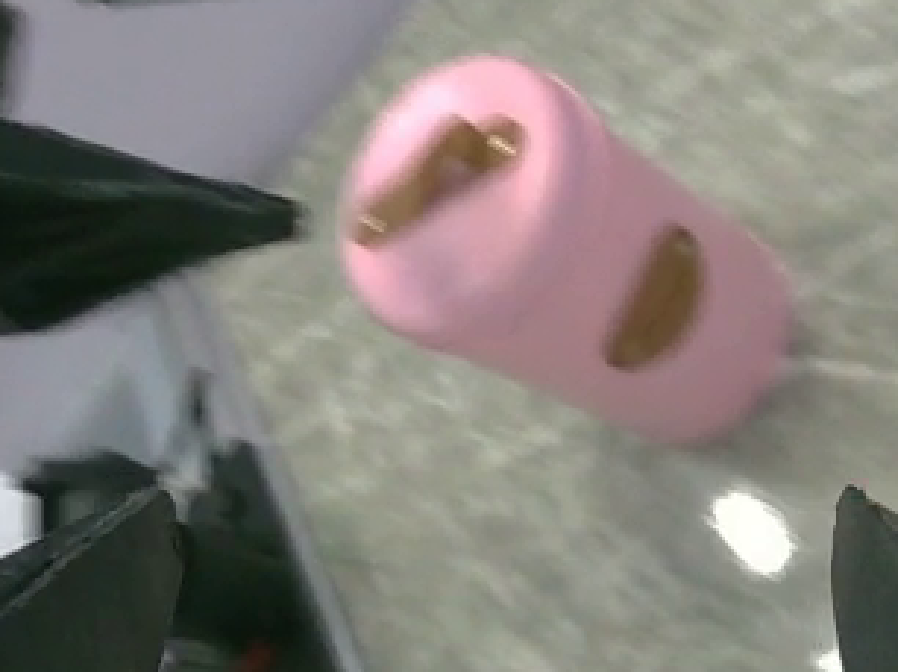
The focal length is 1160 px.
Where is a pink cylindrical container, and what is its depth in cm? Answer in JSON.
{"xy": [512, 236], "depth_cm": 38.0}
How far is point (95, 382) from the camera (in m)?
0.87
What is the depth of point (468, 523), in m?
0.58
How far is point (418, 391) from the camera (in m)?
0.63
